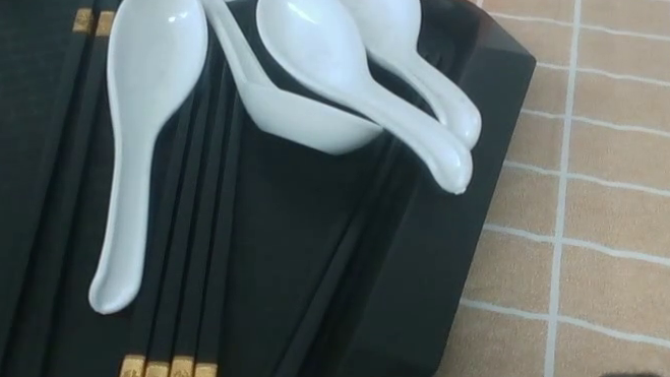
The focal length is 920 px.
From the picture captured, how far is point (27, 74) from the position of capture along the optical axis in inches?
15.49

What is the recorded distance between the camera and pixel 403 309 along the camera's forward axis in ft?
0.91

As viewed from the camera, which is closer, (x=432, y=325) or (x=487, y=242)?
(x=432, y=325)

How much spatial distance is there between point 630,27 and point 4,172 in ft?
1.02

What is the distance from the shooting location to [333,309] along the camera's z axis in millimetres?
313

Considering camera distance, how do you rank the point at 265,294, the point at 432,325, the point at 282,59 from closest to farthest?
1. the point at 432,325
2. the point at 265,294
3. the point at 282,59

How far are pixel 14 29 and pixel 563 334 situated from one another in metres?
0.27

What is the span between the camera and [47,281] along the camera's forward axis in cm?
31.5

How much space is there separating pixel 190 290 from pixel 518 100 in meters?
0.15

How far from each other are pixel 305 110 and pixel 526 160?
99mm

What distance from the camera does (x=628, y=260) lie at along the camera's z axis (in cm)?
35.1

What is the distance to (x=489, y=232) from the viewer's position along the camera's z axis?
14.08 inches

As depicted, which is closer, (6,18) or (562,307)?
(562,307)

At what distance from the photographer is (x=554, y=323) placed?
325 millimetres

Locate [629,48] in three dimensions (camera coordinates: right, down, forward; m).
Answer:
(0.144, -0.069, 0.461)

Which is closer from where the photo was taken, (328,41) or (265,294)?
(265,294)

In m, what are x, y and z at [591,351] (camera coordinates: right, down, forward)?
(0.087, 0.056, 0.317)

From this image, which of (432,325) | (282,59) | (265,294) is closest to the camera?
(432,325)

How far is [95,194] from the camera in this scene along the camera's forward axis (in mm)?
347

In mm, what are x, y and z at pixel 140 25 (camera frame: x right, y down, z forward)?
(-77, -65, 367)

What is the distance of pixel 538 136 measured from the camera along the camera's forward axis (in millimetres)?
404

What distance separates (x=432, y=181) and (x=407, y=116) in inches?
1.19

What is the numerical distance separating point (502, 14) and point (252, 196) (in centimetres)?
19.2
